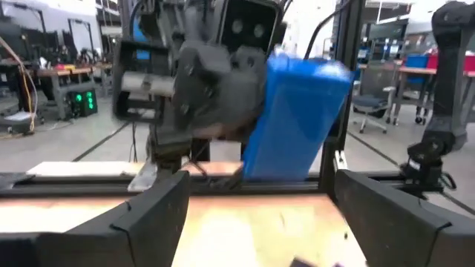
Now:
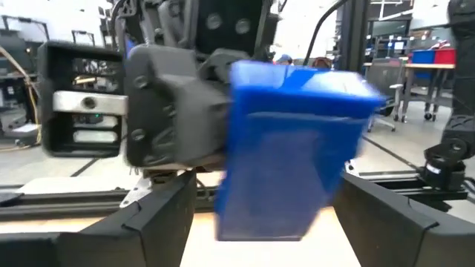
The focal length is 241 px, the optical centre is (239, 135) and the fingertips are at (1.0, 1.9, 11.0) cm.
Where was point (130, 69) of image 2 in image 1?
[181, 61]
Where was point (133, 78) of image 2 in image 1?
[183, 67]
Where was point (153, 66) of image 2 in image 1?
[200, 59]
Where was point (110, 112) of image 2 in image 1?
[159, 93]
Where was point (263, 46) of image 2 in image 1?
[273, 45]
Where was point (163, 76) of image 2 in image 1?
[209, 66]
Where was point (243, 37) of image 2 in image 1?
[257, 38]
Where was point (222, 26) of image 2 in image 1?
[243, 30]
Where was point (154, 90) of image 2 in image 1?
[197, 76]
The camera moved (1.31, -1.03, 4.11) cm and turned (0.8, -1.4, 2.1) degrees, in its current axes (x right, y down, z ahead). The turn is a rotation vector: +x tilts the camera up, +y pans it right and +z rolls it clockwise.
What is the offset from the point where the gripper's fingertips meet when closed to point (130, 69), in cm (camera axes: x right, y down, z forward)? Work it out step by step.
Match in image 1: (181, 61)
Lens distortion: small
Corrected for the turn = (181, 61) rotated by (-0.8, 1.4, -2.1) degrees = (185, 67)
Shift in x = 185 - 130 = 55 px
Pixels from centre = 185 - 239 = -54 px
Depth = (focal length · move right - pixels from centre · move ahead) / shift = (241 · 1.31 - (-54) · 4.11) / 55 = (315.71 - (-221.94)) / 55 = 537.65 / 55 = 9.8 cm
Right of the camera = (x - centre x) · depth / focal length = (130 - 239) · 9.8 / 241 = -4.4 cm
Down from the camera = (y - centre y) · depth / focal length = (69 - 135) · 9.8 / 241 = -2.7 cm
Offset = (right, down, depth) - fingertips = (-4.4, -2.7, 9.8) - (1.0, 1.9, 11.0) = (-5.4, -4.6, -1.2) cm
Between the fingers? no
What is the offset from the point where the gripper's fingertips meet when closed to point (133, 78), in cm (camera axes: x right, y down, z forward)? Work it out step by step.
Match in image 1: (183, 67)
Lens distortion: small
Corrected for the turn = (183, 67) rotated by (-0.8, 1.4, -2.1) degrees = (187, 73)
Shift in x = 187 - 133 = 54 px
Pixels from centre = 187 - 239 = -52 px
Depth = (focal length · move right - pixels from centre · move ahead) / shift = (241 · 1.31 - (-52) · 4.11) / 54 = (315.71 - (-213.72)) / 54 = 529.43 / 54 = 9.8 cm
Right of the camera = (x - centre x) · depth / focal length = (133 - 239) · 9.8 / 241 = -4.3 cm
Down from the camera = (y - centre y) · depth / focal length = (78 - 135) · 9.8 / 241 = -2.3 cm
Offset = (right, down, depth) - fingertips = (-4.3, -2.3, 9.8) - (1.0, 1.9, 11.0) = (-5.3, -4.2, -1.2) cm
Between the fingers? no
